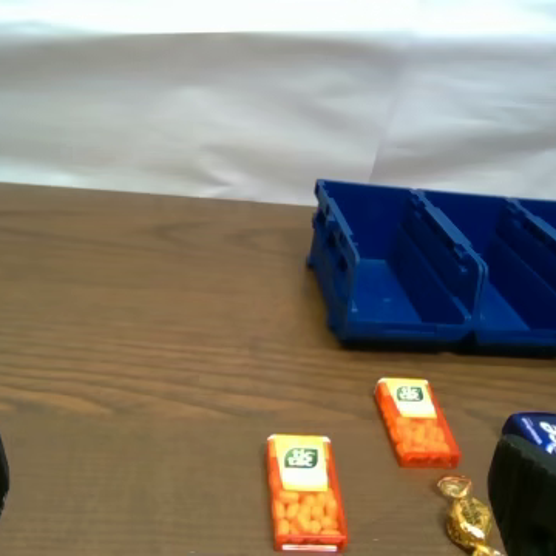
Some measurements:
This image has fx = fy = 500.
Moving the tray located at [374, 323] the least distance sideways to touch a side border, which border, right or left, would it touch?
right
Placing a thin print of this photo face up on a lightbox and looking down, which side would the tray located at [374, 323] appear on: left or right?
right
